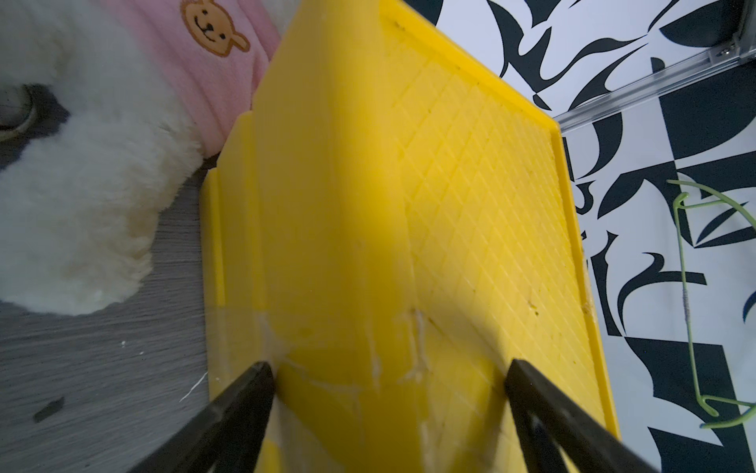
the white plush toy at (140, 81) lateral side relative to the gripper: left
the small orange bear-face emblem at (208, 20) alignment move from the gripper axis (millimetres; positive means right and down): -115, -123
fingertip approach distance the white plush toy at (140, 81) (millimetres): 110
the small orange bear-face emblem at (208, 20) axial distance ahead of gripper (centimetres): 14.7
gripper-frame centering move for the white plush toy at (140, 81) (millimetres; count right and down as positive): -142, -90
